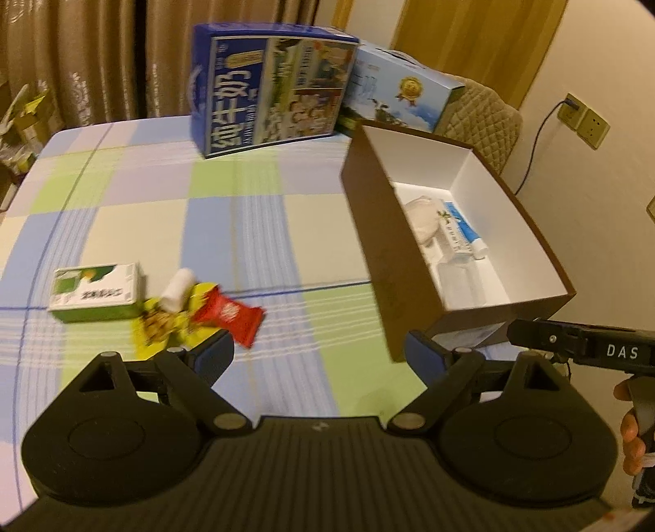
Prompt: What's the length of the vector from the point at [221, 360] to the point at [387, 121] (mm)?
Response: The point at [387, 121] lies at a distance from the point at [221, 360] of about 574 mm.

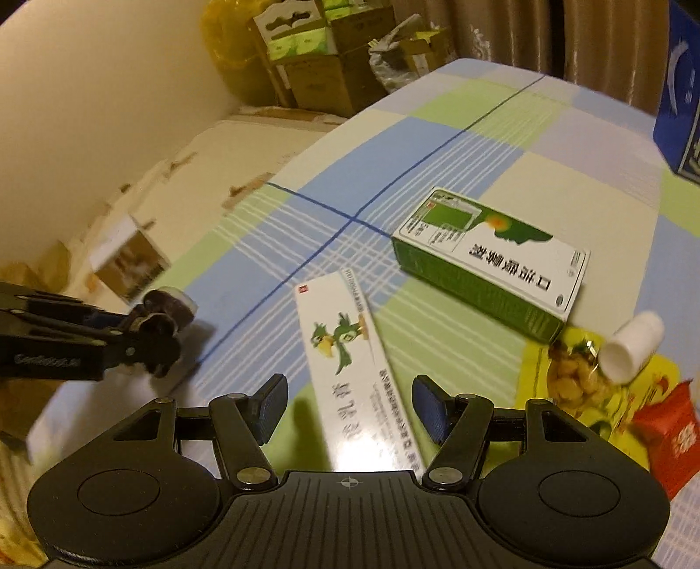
Prompt: What's the length of the vector from the point at [267, 218] to the point at [225, 64] (mm)?
Response: The point at [225, 64] lies at a distance from the point at [267, 218] of about 1354 mm.

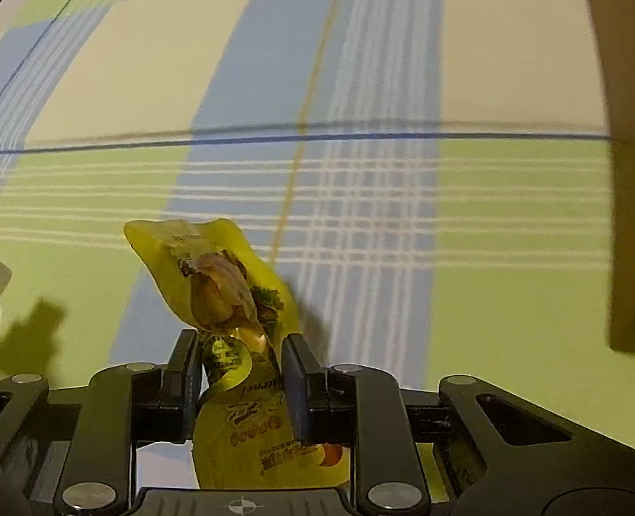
Prompt: What's the length of the vector from the point at [8, 118] to the point at [100, 24] (mm)?
Response: The point at [100, 24] lies at a distance from the point at [8, 118] of about 117 mm.

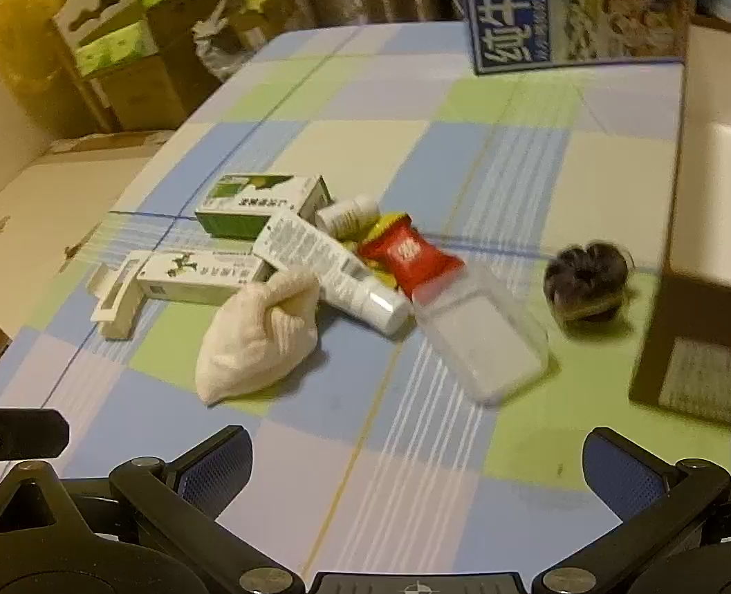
Prompt: What's the length of the vector from the point at [304, 196] to the point at [312, 114] (mm)?
Response: The point at [312, 114] lies at a distance from the point at [304, 196] of about 203 mm.

